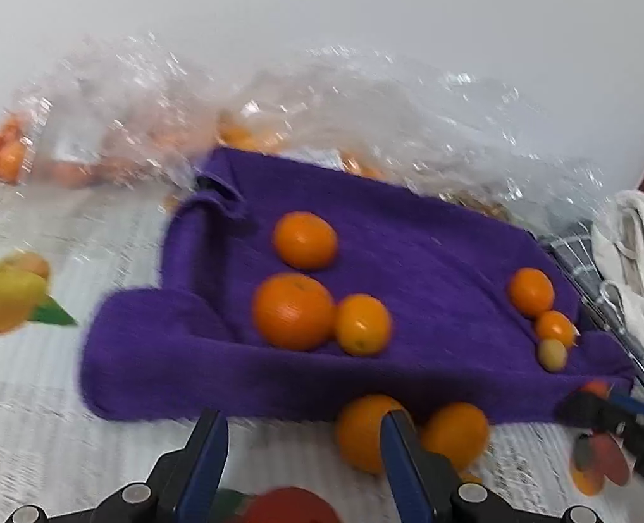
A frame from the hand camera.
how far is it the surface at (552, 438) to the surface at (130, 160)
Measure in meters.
Estimated: 0.346 meters.

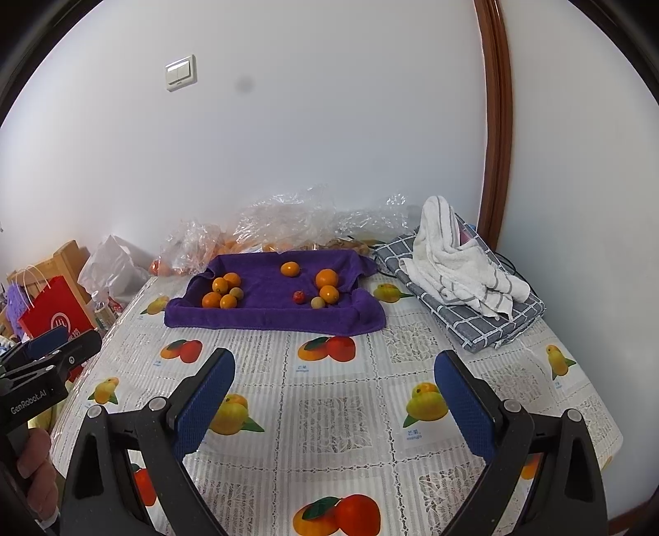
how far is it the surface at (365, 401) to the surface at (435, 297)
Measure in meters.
Estimated: 0.215 meters.

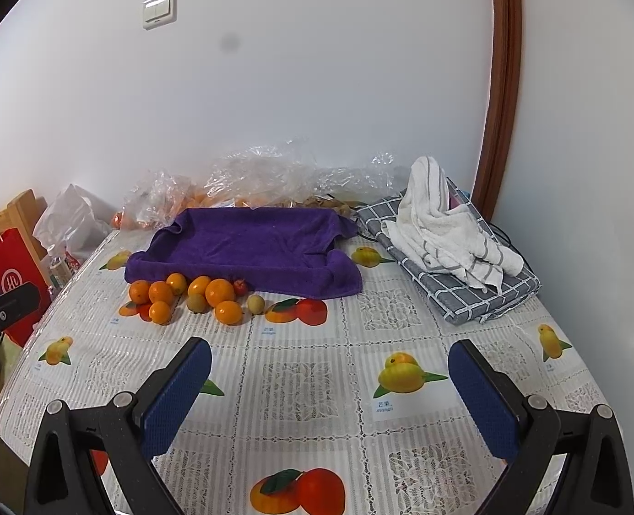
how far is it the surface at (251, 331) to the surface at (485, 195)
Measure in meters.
Estimated: 0.650 meters.

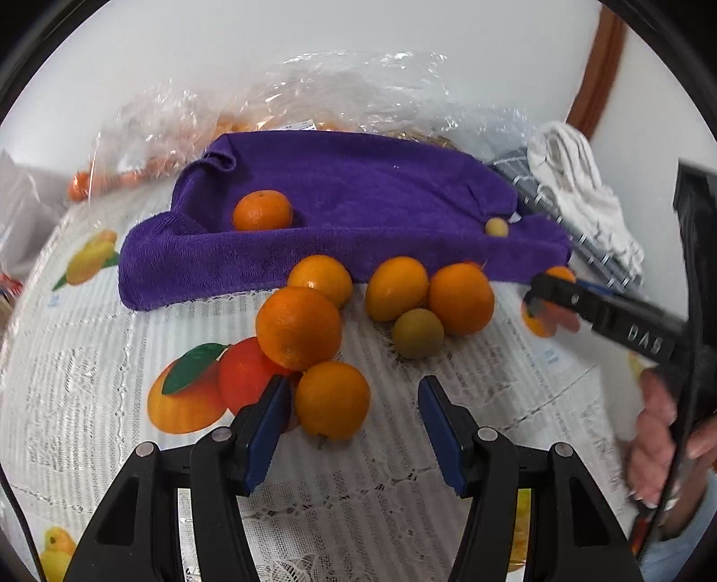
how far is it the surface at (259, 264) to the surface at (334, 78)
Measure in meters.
Estimated: 0.315 meters.

